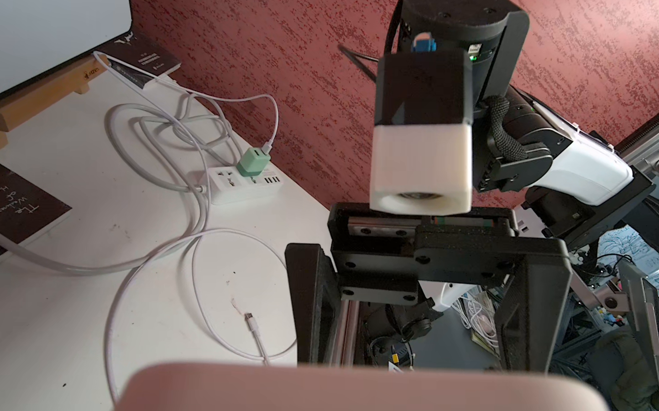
(1) what's the real distance the surface at 4,218 to the surface at 90,4
A) 0.304 m B) 0.443 m C) 0.208 m D) 0.143 m
Solution: A)
(2) distance from camera to the surface at 199,353?
A) 0.363 m B) 0.168 m
Solution: A)
(3) Depth reading at the surface at 192,299?
A) 0.248 m B) 0.155 m C) 0.097 m D) 0.398 m
Solution: D)
(4) Give me the difference in range between the surface at 337,98 and the surface at 4,218, the first being farther.
A) 0.365 m B) 0.660 m
Solution: A)
(5) Tell me how far into the scene the surface at 90,4 sits, measured from the camera.
A) 0.901 m B) 0.460 m C) 1.768 m
Solution: B)
(6) How far does the surface at 348,90 lie from the point of view of this shot?
A) 0.674 m B) 1.226 m
Solution: A)
(7) Estimate the camera's range to the surface at 293,30.
A) 0.636 m B) 1.045 m
Solution: A)
